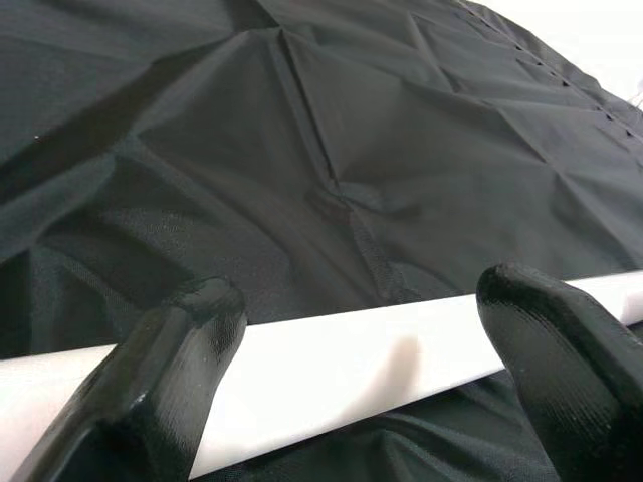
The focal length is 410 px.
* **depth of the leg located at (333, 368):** 11.4 cm
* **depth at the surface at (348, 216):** 19.2 cm
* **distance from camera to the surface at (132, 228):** 15.1 cm
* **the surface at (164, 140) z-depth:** 17.7 cm
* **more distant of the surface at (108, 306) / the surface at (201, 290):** the surface at (108, 306)
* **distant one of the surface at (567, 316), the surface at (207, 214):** the surface at (207, 214)
